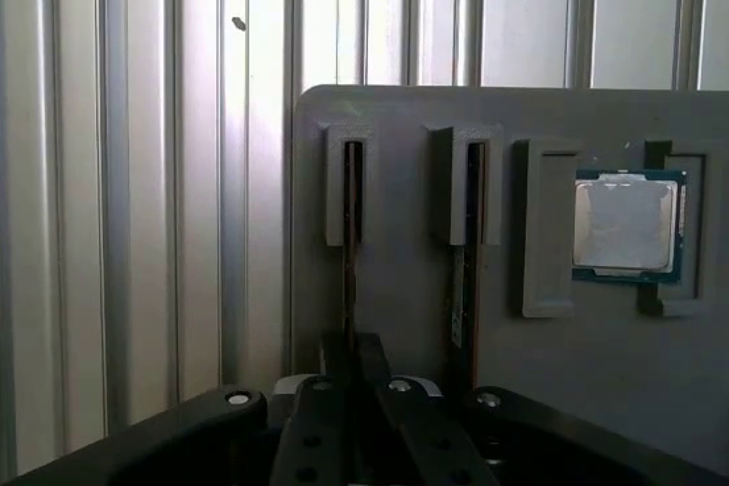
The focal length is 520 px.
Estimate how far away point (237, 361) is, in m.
0.182
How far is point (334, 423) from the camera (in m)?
0.101
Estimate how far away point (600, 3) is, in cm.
17.8
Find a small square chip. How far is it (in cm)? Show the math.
Location: (629, 211)
Edge pixels: (629, 171), (629, 282)
Span in pixels = 282 - 171 = 111 px
Actual span ≈ 3.7 cm
Distance = focal length · actual span / span in pixels = 520 · 3.7 / 111 = 17.3 cm
